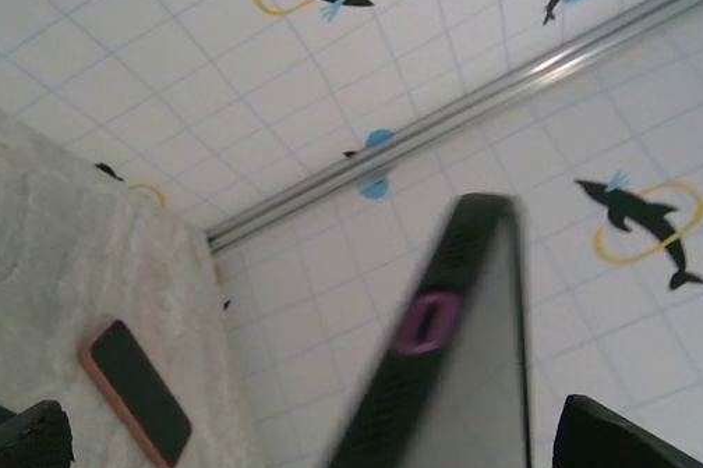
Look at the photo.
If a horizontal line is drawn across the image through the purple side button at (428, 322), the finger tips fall below it.
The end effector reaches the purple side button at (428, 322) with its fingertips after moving 1.6cm to the right, 2.7cm up and 0.6cm back.
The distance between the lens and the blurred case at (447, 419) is 7.7cm.
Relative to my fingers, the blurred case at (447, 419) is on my right.
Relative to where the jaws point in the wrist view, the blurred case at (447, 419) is 1.5cm up.
